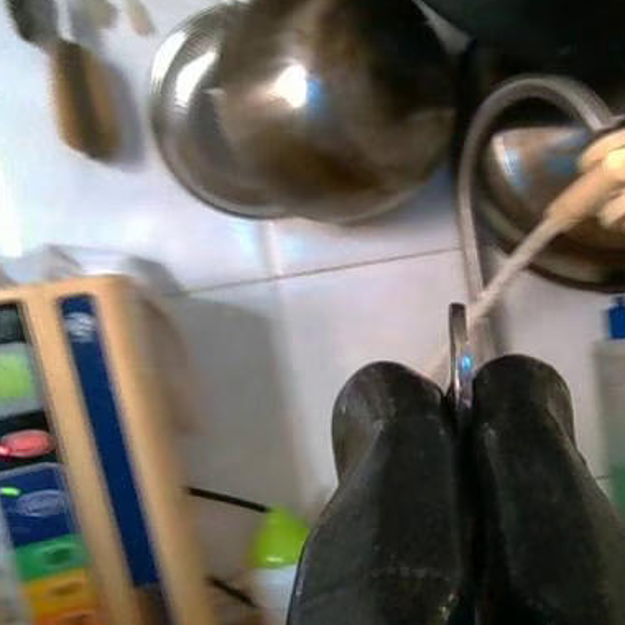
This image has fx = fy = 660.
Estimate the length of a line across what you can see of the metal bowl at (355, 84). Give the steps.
Actual size ≈ 16.1 cm
Opposite edges: (230, 139), (441, 48)
Size in the image = √((441 - 230)² + (139 - 48)²) = 230 px
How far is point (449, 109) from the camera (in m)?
0.477
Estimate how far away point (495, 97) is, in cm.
50.6
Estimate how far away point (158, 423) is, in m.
0.379
